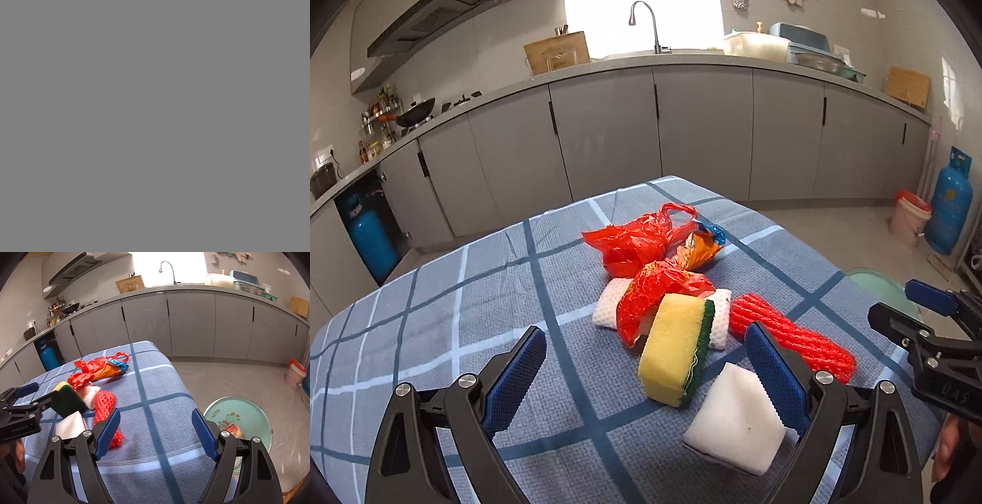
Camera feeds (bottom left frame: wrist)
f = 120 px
Query: Find which of point (x=231, y=354) and point (x=152, y=288) lies farther from the camera. Format: JSON
Result: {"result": "point (x=231, y=354)"}
Query: Would you say the teal basin near (x=250, y=409) sits under 200 millimeters away from the camera? Format: JSON
Result: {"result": false}
Query: What distance is point (x=123, y=281) from the camera at in millimeters? Format: JSON
Result: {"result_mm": 1098}
Query: Looking at this photo, is point (x=87, y=401) farther from the camera than point (x=202, y=351)? Format: JSON
Result: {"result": false}
Query: Quick check: how far is the teal basin near (x=250, y=409) from point (x=87, y=401) in millimeters? Format: JSON
Result: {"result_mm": 421}
Query: Determine whether point (x=232, y=353) is positioned farther from the camera than point (x=215, y=440). Format: JSON
Result: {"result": true}
